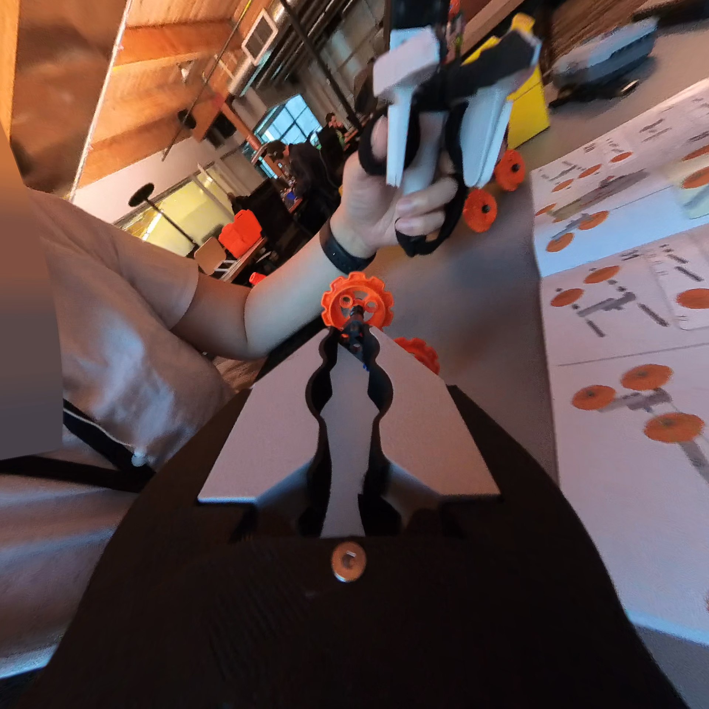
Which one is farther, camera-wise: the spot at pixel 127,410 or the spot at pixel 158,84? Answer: The spot at pixel 158,84.
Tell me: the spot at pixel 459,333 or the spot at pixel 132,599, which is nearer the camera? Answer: The spot at pixel 132,599.
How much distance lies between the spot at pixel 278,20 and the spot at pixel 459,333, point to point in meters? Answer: 7.289 m.
